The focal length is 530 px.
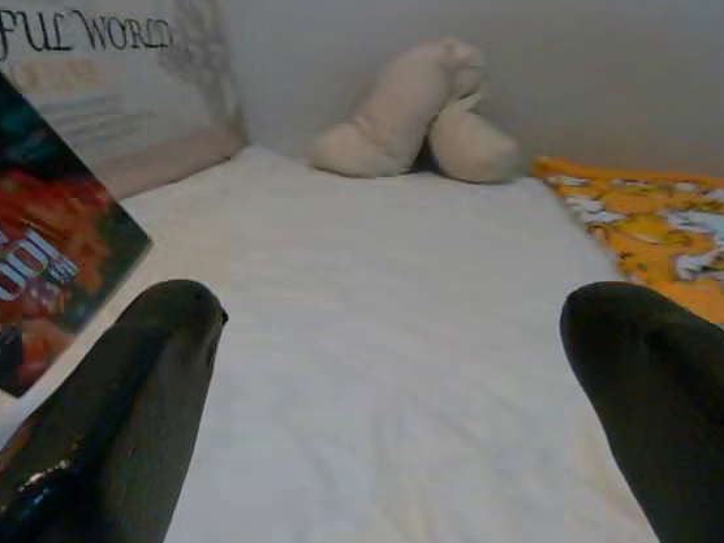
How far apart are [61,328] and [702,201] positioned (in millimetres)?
1154

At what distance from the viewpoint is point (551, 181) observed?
1150 millimetres

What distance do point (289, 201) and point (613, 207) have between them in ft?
1.951

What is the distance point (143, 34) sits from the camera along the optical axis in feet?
3.303

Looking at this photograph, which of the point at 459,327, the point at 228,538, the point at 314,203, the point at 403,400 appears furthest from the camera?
the point at 314,203

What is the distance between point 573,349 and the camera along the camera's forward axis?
0.100 m

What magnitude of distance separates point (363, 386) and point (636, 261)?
486 millimetres

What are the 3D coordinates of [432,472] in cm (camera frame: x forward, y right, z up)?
(35.2, 4.6, -13.2)

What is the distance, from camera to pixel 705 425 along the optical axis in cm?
6.7

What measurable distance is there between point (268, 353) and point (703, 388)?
42.7 centimetres

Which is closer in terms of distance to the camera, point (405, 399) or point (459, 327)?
point (405, 399)

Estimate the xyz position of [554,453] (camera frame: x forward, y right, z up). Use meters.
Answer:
(0.376, 0.135, -0.128)

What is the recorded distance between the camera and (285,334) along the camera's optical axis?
0.506 meters

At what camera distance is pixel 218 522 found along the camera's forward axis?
1.001 ft

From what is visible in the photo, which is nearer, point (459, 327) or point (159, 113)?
point (459, 327)

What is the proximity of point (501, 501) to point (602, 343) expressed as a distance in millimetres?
280

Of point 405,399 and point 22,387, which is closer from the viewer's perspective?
point 22,387

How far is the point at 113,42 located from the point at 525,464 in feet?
3.139

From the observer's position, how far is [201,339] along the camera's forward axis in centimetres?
9.1

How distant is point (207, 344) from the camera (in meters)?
0.095

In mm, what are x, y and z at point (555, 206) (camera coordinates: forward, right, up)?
(1006, 368, 123)

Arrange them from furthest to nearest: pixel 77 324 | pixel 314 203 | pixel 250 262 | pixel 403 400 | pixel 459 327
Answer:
pixel 314 203 > pixel 250 262 > pixel 459 327 > pixel 403 400 > pixel 77 324

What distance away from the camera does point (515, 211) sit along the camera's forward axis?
95.1cm
